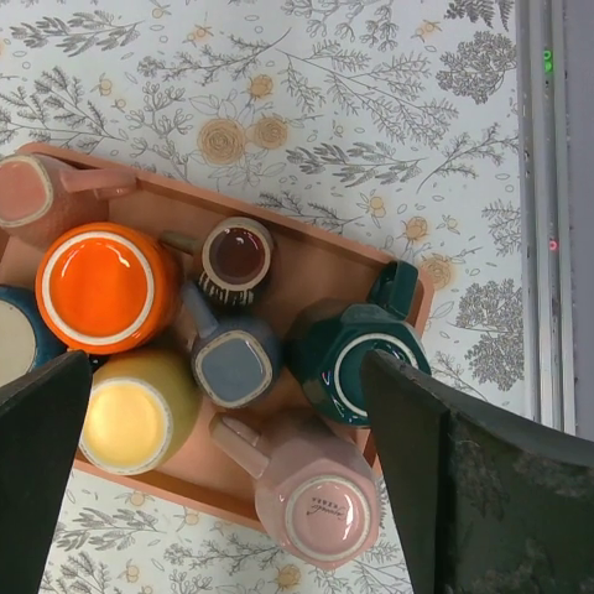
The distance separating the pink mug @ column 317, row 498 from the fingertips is 15.9 centimeters.
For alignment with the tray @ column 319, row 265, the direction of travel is right.
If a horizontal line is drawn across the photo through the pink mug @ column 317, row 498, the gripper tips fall above it.
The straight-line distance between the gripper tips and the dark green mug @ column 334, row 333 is 14.3 centimeters.
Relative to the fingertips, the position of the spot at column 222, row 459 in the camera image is lower.
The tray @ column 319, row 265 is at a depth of 38.0 centimeters.
